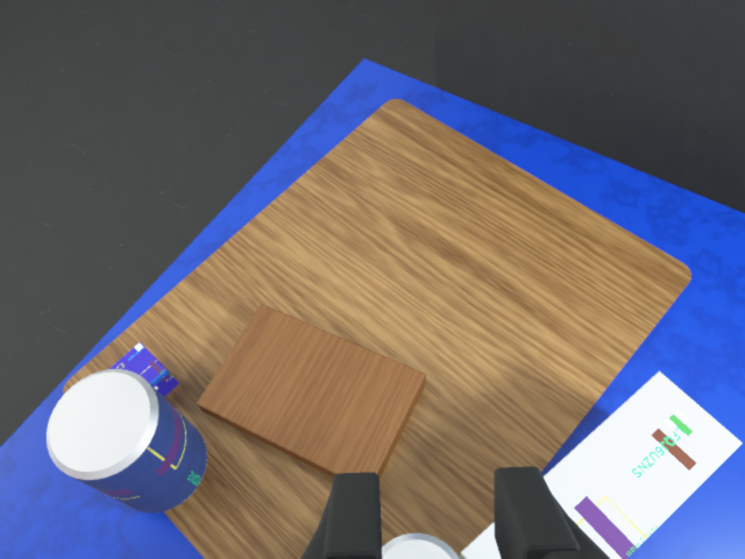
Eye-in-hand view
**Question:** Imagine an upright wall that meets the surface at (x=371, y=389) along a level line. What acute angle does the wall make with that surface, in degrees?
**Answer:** approximately 90 degrees

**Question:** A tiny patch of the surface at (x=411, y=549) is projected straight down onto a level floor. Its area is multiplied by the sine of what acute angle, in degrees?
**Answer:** approximately 90 degrees

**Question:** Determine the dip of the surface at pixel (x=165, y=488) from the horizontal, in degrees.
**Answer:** approximately 90 degrees

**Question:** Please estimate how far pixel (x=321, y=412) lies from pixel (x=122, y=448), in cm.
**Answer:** approximately 15.0 cm

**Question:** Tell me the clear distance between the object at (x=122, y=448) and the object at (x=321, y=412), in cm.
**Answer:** approximately 1.3 cm

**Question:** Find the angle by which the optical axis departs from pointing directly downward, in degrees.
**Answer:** approximately 31 degrees

